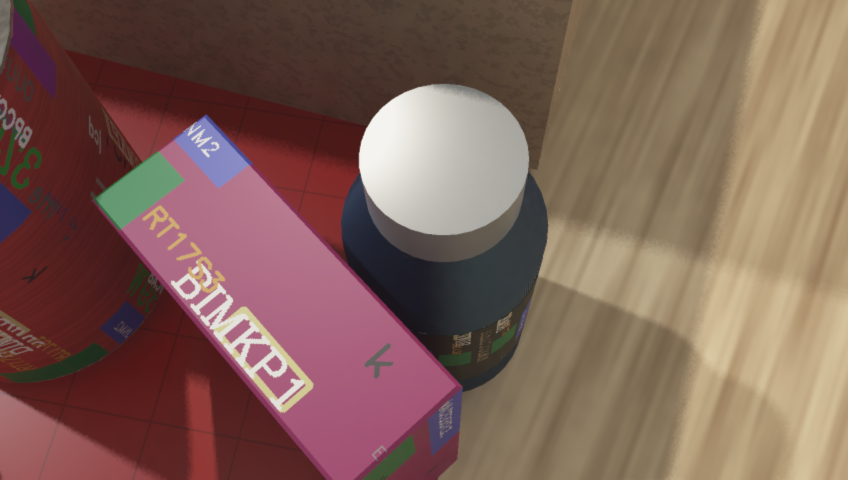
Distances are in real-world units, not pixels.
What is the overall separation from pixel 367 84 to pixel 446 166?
97 millimetres

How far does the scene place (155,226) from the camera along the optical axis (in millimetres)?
164

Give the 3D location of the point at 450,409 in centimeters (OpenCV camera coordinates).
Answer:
(0.5, 3.1, 16.0)

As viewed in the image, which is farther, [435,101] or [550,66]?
[550,66]

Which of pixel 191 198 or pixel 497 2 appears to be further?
pixel 497 2

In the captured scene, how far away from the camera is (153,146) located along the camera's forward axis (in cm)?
26.8

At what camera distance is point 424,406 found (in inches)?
5.90

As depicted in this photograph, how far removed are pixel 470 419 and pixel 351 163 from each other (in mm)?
83

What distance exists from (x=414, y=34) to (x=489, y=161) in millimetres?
72

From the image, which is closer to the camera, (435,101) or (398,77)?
(435,101)

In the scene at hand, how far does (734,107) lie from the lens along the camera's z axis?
268 mm

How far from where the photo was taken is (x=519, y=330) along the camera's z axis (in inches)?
8.48

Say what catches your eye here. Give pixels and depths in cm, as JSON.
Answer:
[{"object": "bottle", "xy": [449, 225], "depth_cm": 15.1}]

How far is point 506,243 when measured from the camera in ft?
0.548

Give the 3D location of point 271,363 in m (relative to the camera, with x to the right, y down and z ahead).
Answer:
(-0.026, 0.021, 0.153)

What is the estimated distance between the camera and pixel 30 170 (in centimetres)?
17.0

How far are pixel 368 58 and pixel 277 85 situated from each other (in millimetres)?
41

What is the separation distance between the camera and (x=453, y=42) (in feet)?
0.705
